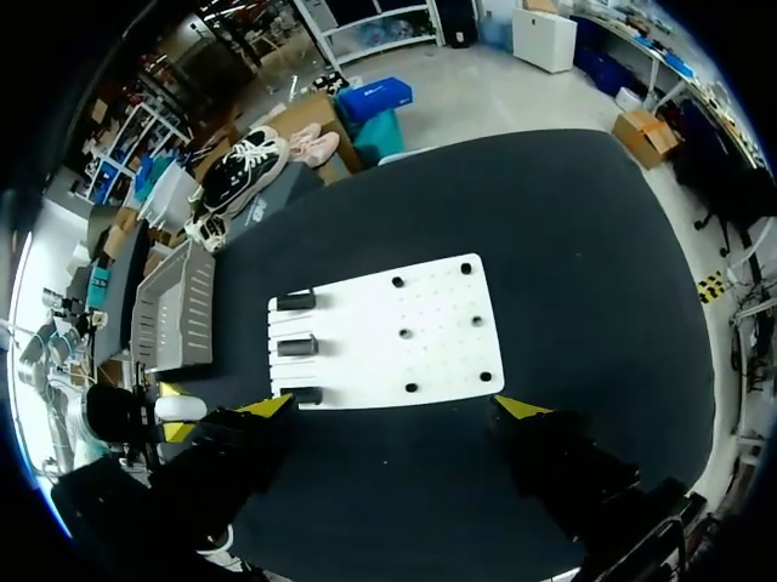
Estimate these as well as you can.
width of the white perforated board at (366, 364) in scene (cm): 15.8
